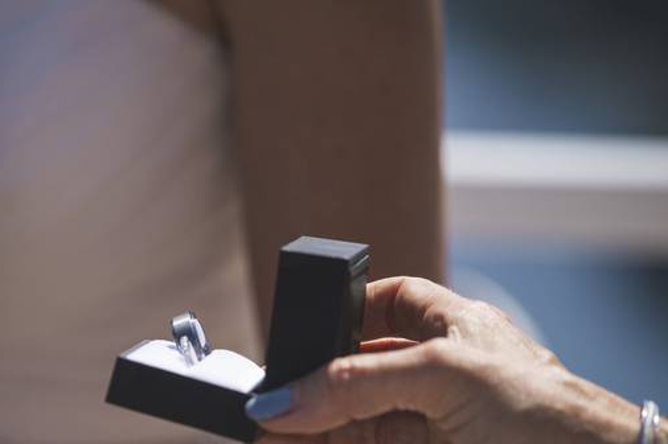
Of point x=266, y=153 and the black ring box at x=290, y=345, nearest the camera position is the black ring box at x=290, y=345.
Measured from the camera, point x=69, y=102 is 933 mm away.
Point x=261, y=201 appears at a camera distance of 892 mm.
